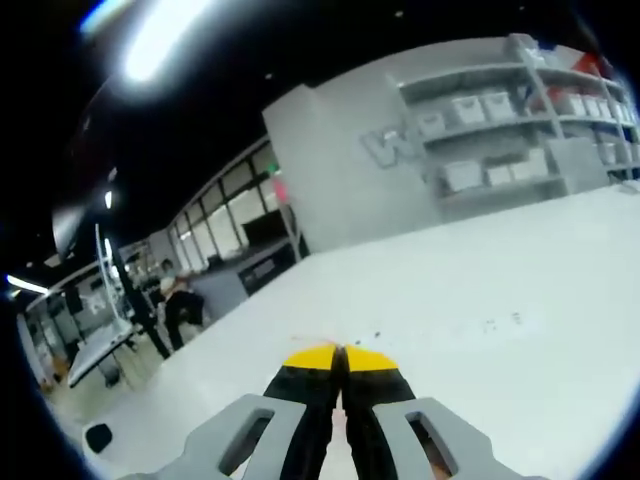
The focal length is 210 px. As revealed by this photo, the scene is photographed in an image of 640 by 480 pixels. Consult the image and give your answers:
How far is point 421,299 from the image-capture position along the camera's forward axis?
350 mm

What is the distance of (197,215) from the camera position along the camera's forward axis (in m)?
4.245

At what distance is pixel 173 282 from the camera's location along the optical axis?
2.152 meters

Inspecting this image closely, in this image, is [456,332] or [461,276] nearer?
[456,332]

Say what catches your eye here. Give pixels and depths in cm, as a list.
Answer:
- person (178, 300): 205.4 cm

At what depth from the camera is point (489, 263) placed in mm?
357

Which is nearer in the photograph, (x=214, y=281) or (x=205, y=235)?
(x=214, y=281)

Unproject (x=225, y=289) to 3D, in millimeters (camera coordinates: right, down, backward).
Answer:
(-1167, 442, -2038)

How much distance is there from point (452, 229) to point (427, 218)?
173.1cm

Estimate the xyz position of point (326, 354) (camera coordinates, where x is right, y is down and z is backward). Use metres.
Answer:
(-0.004, 0.051, -0.093)

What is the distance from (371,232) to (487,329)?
7.670 feet

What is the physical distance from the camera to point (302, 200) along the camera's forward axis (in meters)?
2.597

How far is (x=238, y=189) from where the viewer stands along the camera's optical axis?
12.014 ft

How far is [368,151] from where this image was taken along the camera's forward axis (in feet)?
7.529

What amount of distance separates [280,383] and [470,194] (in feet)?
6.950

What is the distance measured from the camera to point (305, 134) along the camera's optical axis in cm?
235.6

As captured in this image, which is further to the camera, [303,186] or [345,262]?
[303,186]

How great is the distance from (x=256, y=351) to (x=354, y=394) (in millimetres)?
361
